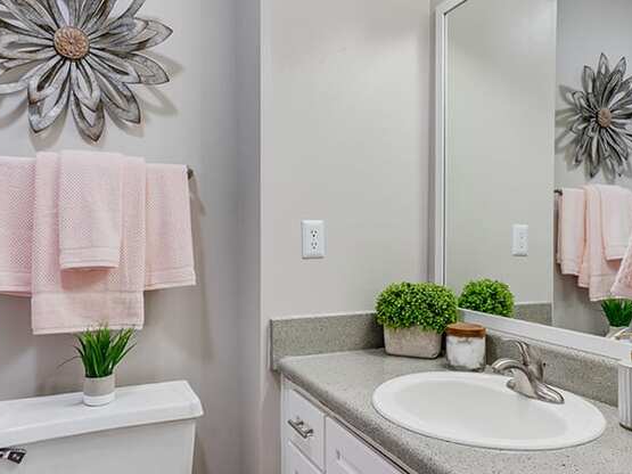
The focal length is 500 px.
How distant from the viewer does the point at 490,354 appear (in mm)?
1420

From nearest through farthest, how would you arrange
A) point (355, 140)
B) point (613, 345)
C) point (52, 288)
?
point (613, 345), point (52, 288), point (355, 140)

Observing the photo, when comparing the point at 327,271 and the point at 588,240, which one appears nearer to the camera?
the point at 588,240

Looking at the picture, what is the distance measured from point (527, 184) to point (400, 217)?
42cm

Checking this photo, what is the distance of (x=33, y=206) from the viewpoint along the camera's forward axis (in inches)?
52.7

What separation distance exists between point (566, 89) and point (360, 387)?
0.90 m

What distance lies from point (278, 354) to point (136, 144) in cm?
78

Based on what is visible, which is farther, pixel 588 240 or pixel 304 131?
pixel 304 131

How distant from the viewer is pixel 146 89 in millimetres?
1573

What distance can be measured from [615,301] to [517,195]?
1.40ft

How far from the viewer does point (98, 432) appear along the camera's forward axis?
4.13ft

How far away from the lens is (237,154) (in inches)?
66.0

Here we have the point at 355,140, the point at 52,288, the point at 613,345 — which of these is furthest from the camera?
the point at 355,140

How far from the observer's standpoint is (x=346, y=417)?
3.53 feet

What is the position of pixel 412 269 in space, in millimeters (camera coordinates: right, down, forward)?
(325, 109, 1694)

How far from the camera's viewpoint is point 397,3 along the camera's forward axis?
1661 mm

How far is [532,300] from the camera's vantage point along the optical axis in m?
1.36

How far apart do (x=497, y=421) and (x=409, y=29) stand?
4.06ft

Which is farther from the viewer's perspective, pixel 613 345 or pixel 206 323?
pixel 206 323

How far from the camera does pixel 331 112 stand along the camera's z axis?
5.09 feet

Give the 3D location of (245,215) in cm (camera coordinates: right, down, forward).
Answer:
(-22, -7, 160)

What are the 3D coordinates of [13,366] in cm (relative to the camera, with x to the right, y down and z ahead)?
(-85, 36, 142)

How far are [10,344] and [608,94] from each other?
5.50 feet
